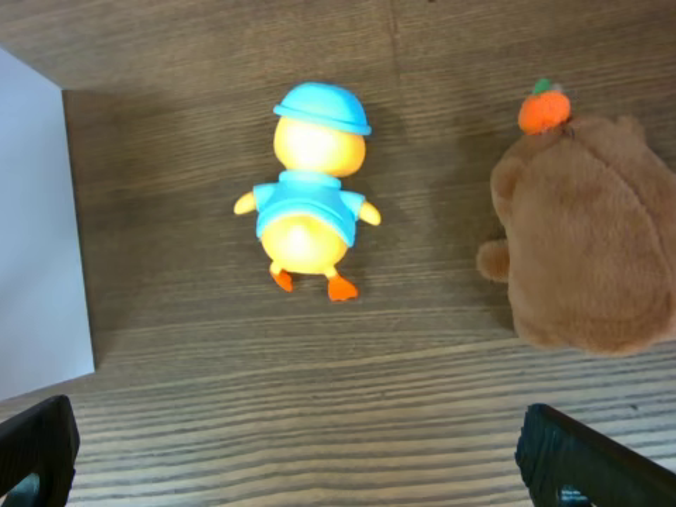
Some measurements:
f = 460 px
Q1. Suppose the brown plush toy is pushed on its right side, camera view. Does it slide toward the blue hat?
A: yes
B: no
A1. A: yes

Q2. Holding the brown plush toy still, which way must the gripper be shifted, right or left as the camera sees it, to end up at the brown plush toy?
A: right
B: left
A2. A: right

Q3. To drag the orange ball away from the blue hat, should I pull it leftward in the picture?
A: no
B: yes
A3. A: no

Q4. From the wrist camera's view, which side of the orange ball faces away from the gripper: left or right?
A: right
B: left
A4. A: right

